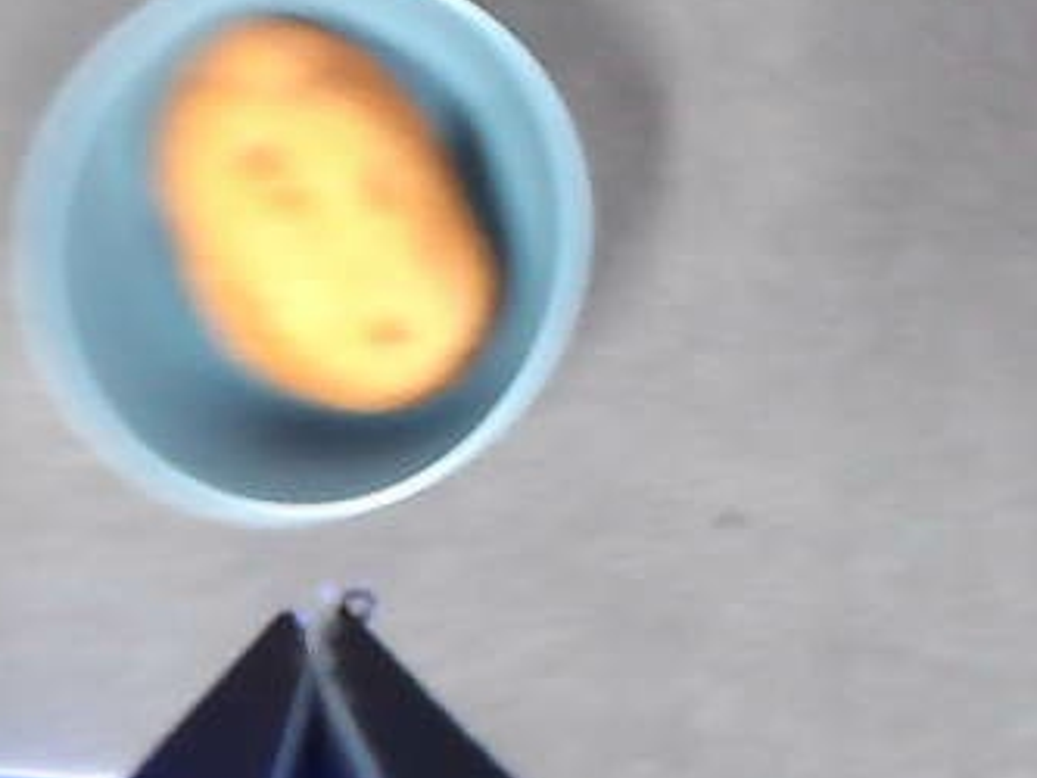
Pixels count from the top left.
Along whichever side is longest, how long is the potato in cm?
9.3

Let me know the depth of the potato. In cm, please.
29.6

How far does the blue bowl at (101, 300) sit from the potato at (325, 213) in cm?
6.1

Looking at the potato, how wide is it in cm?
6.5

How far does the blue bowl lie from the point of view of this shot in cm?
32.4

